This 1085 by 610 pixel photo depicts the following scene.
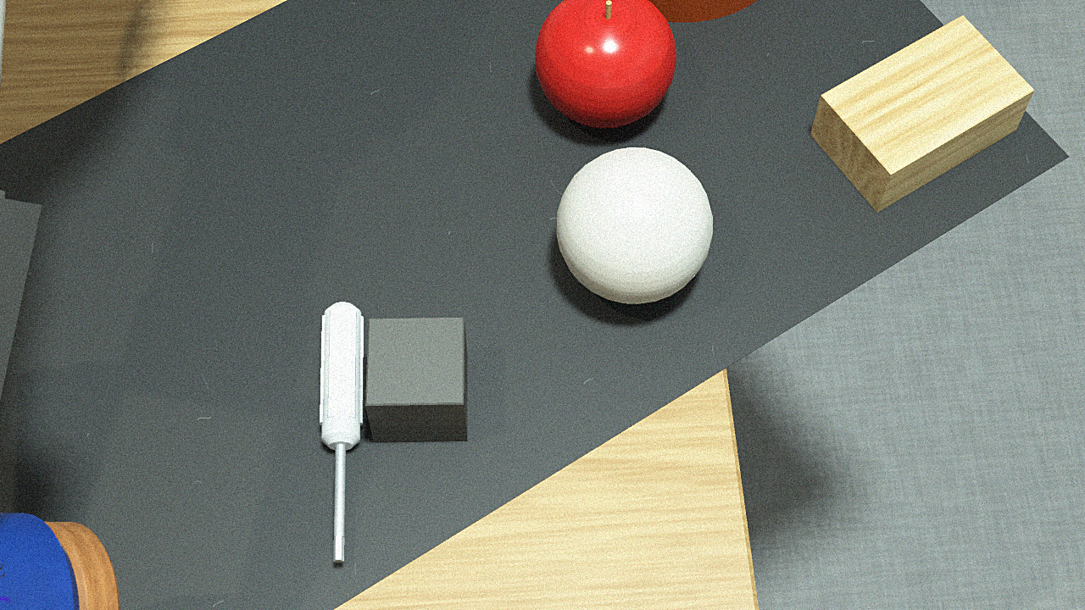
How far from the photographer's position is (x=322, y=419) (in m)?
0.68

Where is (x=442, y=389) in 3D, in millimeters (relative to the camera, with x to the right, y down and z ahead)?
(-40, 34, 655)

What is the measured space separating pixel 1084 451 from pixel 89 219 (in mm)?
920

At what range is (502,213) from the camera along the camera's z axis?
29.09 inches

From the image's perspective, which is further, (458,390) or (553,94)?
(553,94)

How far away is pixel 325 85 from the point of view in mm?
771

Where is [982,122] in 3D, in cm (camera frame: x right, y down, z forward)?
(19.6, -8.1, 72.5)

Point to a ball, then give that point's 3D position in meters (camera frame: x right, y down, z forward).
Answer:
(634, 225), at (0.037, -0.032, 0.664)

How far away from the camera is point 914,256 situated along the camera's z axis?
1.45 metres

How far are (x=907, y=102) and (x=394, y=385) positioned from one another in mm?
263

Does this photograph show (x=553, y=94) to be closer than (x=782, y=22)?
Yes

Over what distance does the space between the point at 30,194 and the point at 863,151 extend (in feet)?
1.23

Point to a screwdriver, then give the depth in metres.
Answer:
(341, 398), 0.678 metres

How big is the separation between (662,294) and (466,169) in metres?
0.12

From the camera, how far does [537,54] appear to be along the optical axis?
2.407 feet

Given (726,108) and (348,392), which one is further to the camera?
(726,108)

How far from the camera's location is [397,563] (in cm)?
66.2

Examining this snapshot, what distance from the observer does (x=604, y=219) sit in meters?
0.67

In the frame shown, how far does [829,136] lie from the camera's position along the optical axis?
74.2 centimetres
